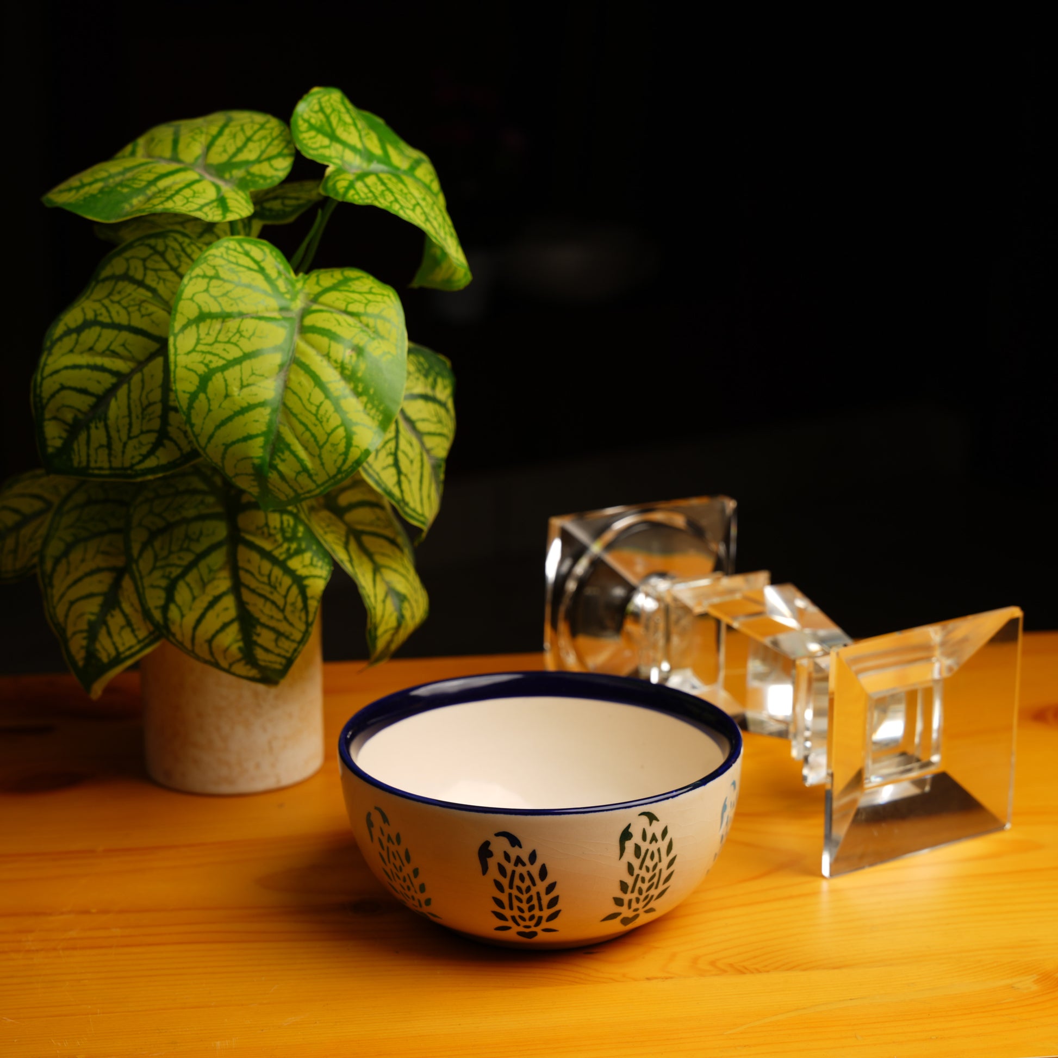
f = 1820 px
Prompt: If I'm looking through this camera, how far away is the clear glass object @ <795, 674> in millimetres? Answer in a sentence.
Response: It's about 768 mm away.

Prompt: camera distance: point <3, 687> less than point <265, 837>? Yes or no?
Response: no

Prompt: How far is the bowl interior @ <540, 752> away from the square crystal block @ <920, 738> in millimetres? Tell me briefly.
Response: ~158 mm

